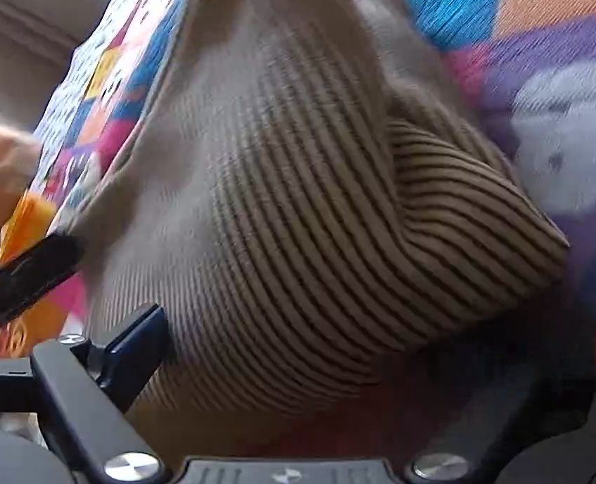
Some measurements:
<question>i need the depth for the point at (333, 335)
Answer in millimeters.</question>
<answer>It's about 123 mm away.</answer>
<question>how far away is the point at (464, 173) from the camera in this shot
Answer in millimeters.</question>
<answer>Roughly 111 mm.</answer>
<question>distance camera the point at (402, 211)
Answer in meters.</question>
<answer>Its depth is about 0.114 m.</answer>
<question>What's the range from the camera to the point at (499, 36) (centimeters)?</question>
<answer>About 17.4 cm from the camera.</answer>
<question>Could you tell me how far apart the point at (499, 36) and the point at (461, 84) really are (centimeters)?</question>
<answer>Looks like 2.4 cm.</answer>
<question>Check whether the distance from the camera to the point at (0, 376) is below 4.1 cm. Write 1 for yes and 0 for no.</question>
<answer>0</answer>
